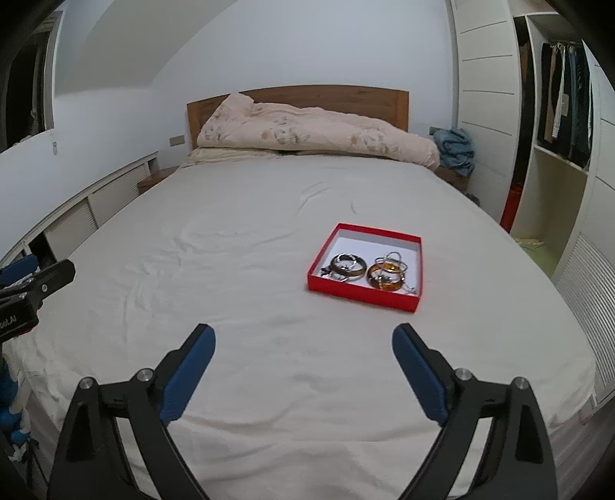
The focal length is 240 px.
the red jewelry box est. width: 0.218 m
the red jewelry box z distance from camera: 0.442 m
